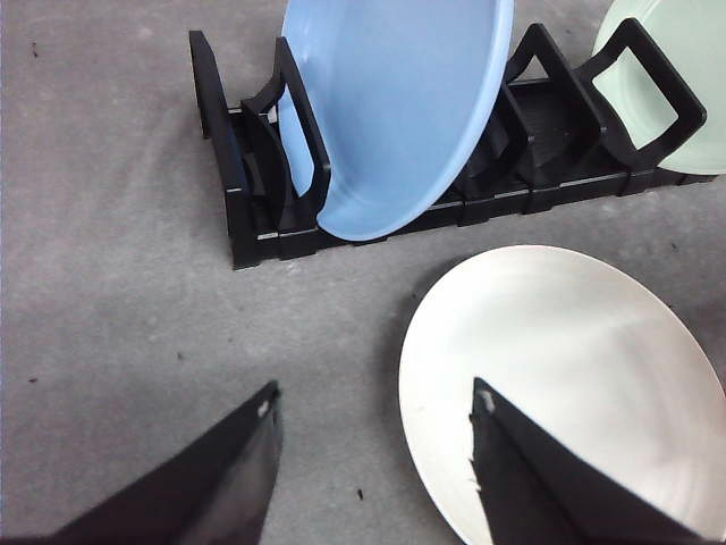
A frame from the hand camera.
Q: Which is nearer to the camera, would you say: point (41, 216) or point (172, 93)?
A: point (41, 216)
